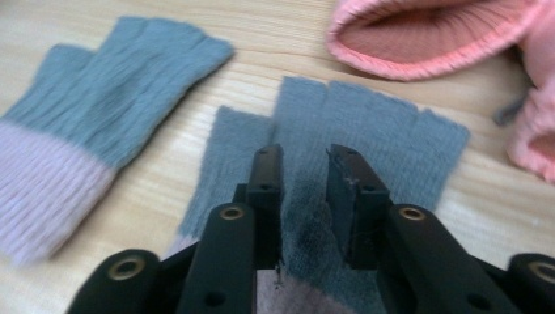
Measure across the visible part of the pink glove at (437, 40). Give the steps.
Physical size ~ 8.9 cm
Edges: (326, 40), (519, 40)
Size in the image = 519 - 326 = 193 px
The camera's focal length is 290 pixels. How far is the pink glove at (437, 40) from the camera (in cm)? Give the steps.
Distance = focal length * physical size / size in the image = 290 * 8.9 / 193 = 13.4 cm
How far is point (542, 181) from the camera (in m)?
0.125
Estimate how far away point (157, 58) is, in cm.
17.3
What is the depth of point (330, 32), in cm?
14.2
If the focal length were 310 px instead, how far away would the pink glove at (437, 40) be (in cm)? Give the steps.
Distance = focal length * physical size / size in the image = 310 * 8.9 / 193 = 14.3 cm
